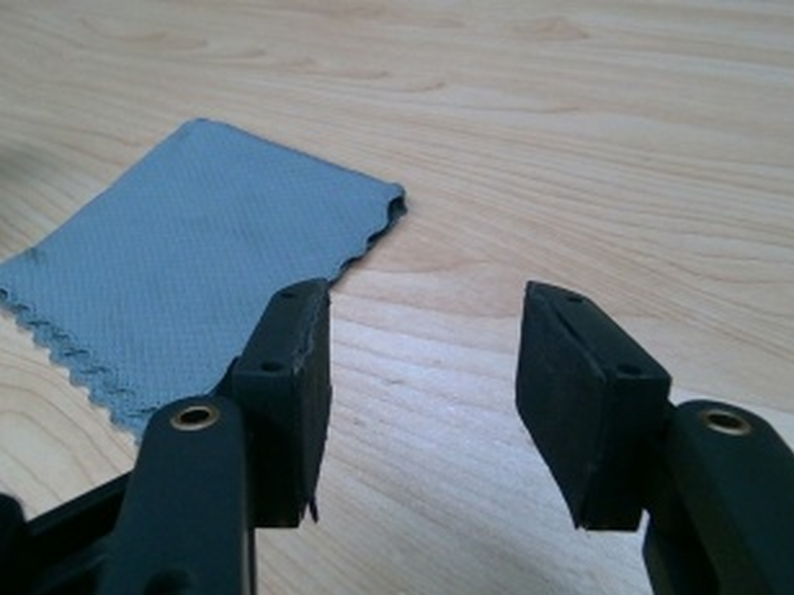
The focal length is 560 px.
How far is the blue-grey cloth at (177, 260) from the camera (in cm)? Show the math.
Real size ≈ 12.3 cm
Endpoints: (63, 364), (299, 152)
Size in the image = sqrt((299 - 63)^2 + (364 - 152)^2) = 317 px
Distance from the camera = focal length * real size / size in the image = 560 * 12.3 / 317 = 21.7 cm
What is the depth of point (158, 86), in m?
0.317
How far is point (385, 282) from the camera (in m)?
0.191
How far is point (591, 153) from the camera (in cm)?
21.7
